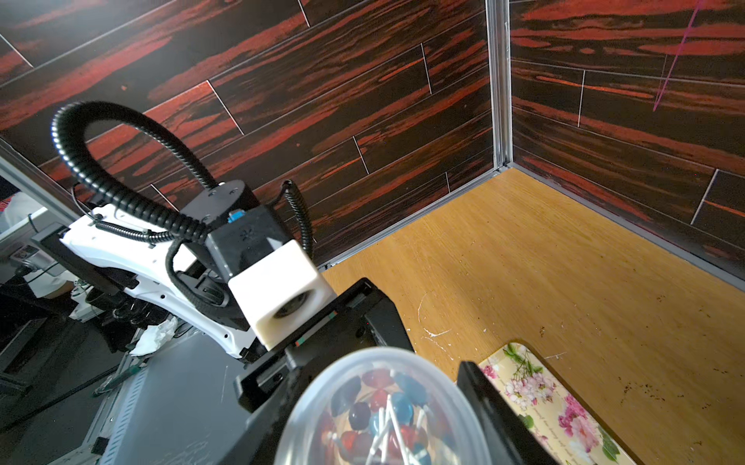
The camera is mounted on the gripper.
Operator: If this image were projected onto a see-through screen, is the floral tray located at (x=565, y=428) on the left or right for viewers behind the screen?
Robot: Left
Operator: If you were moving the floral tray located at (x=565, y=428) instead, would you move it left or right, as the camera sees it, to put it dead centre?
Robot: Left
